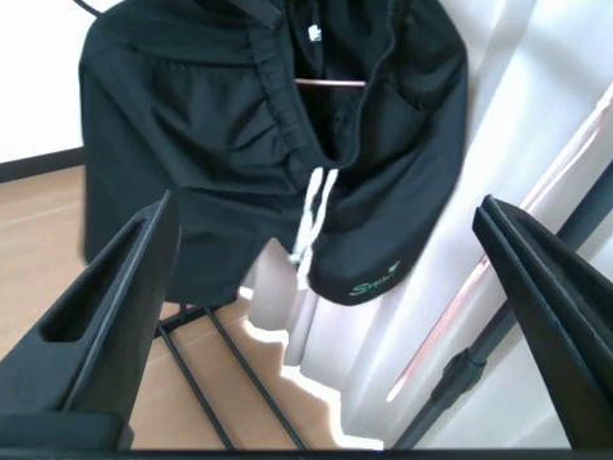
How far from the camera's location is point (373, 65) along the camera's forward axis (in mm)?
500

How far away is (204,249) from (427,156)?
0.351 metres

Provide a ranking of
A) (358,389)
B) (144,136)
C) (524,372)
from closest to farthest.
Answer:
(144,136) < (524,372) < (358,389)

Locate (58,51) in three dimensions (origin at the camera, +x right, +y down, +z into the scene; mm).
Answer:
(-947, -678, 1532)

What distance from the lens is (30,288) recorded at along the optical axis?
4.451ft

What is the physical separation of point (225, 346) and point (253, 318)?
135 millimetres

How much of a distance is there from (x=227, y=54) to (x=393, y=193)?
0.322 m

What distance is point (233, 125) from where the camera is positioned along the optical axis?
0.453m

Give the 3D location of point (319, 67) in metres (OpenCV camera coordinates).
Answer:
(0.014, -0.182, 0.463)

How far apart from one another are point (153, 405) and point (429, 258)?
0.902 m

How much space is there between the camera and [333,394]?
1289 mm

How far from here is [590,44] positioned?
492mm

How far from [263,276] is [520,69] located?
915 mm

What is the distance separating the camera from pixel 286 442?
1154 mm

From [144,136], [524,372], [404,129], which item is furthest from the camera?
[524,372]

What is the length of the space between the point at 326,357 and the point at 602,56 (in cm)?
97.3

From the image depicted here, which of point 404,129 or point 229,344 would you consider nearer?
point 404,129

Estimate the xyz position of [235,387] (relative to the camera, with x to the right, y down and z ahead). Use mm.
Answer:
(-221, 485, 1257)

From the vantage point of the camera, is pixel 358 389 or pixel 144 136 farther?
pixel 358 389

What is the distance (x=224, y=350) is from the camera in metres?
1.344

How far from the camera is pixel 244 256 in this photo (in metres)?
0.612

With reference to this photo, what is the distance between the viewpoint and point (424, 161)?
622 mm
